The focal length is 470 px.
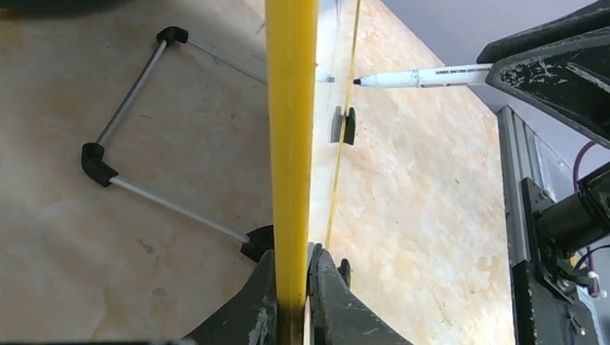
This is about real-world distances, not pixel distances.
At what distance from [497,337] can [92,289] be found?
1.121ft

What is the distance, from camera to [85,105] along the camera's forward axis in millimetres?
269

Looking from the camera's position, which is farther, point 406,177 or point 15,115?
point 406,177

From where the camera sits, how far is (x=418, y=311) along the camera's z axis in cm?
35.3

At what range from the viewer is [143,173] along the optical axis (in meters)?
0.268

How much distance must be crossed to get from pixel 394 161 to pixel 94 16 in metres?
0.289

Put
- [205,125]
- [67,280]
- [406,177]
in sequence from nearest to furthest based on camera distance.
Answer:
[67,280] → [205,125] → [406,177]

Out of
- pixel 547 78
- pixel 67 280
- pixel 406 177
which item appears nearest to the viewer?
pixel 67 280

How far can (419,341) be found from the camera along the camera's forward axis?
1.101 feet

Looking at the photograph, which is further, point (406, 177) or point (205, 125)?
point (406, 177)

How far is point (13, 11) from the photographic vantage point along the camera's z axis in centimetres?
27.5

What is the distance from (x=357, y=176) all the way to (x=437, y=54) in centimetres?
50.1

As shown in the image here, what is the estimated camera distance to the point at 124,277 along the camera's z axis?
0.739 ft

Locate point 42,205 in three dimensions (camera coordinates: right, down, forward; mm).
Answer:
(-126, 16, 220)

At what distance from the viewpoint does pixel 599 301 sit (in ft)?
1.904

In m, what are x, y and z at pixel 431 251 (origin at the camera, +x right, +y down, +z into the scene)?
(0.112, 0.070, 0.416)

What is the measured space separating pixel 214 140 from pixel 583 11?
22.3cm

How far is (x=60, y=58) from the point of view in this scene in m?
0.278

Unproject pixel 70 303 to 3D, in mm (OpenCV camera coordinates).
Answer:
(-105, 58, 203)

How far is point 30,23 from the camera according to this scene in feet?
0.914

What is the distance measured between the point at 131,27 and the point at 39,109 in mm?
109

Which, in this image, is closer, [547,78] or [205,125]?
[547,78]

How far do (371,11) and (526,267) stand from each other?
39.3 centimetres
